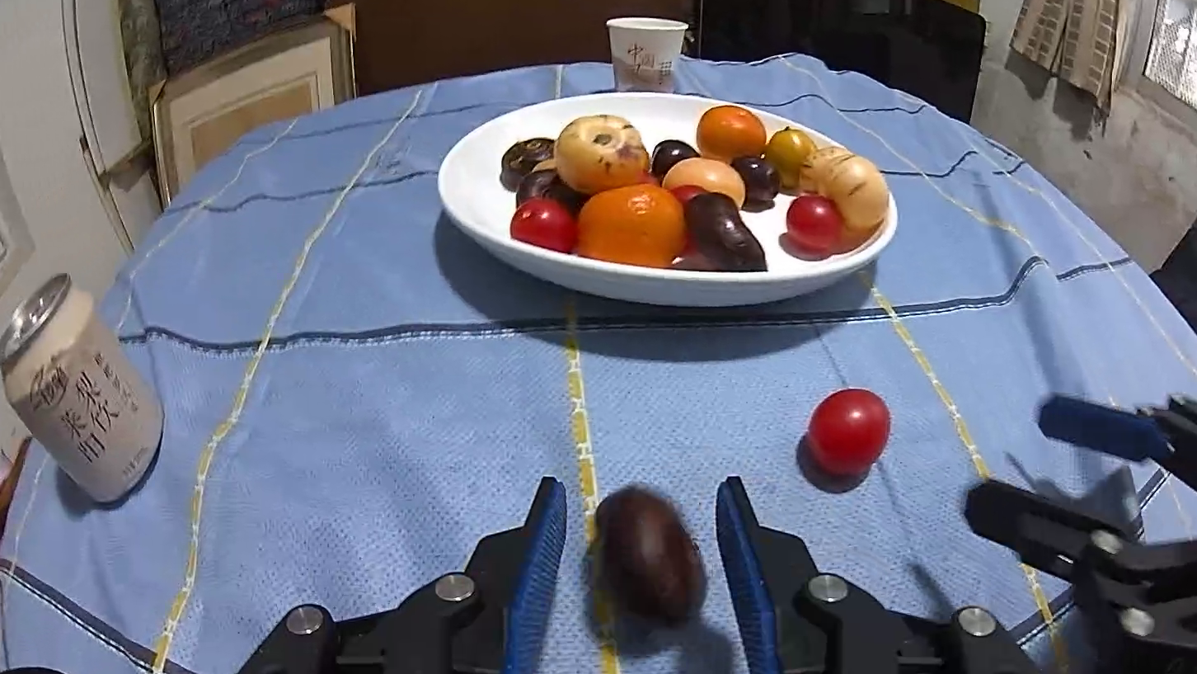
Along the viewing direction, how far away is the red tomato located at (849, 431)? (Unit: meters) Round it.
0.16
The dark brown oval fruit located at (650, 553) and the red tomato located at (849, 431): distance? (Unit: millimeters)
81
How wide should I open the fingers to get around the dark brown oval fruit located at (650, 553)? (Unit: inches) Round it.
1
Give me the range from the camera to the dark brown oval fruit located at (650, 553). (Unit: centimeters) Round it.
12
